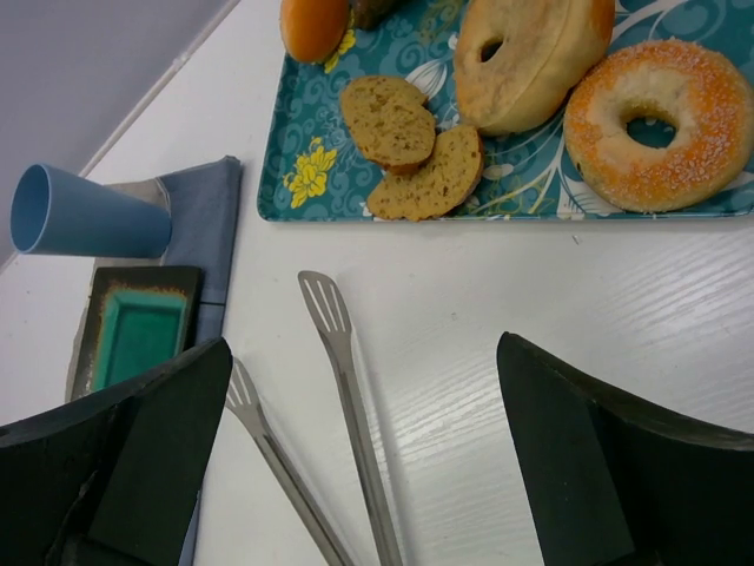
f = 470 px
From the camera's view, which side of the round orange bun at [312, 24], left or right, is farther from the gripper?
[A] right
[B] left
-> [B] left
On the horizontal interval spanning the centers of the bread at [428, 193] and the round orange bun at [312, 24], which end, right or left, is the round orange bun at [312, 24] at?
[A] left
[B] right
-> [A] left
